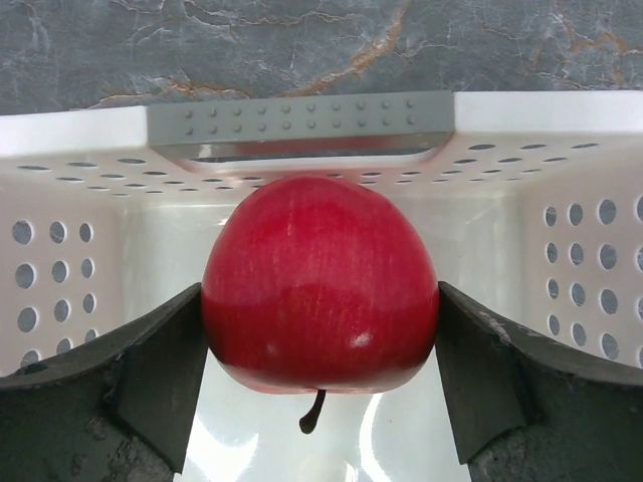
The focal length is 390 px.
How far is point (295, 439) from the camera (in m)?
0.183
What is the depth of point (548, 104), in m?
0.099
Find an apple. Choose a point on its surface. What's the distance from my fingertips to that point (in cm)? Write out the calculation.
Where the fingertips would meet: pixel (321, 291), depth: about 14.9 cm
Apple: pixel (318, 267), depth: about 10.2 cm
Forward = object depth - fingertip depth = 10.2 - 14.9 = -4.7 cm
Right of the fingertips: about 0.0 cm
Down from the fingertips: about -1.2 cm
Straight-line distance = sqrt(forward^2 + right^2 + down^2) = sqrt((-4.7)^2 + 0.0^2 + (-1.2)^2) = 4.9 cm
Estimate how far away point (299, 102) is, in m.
0.100
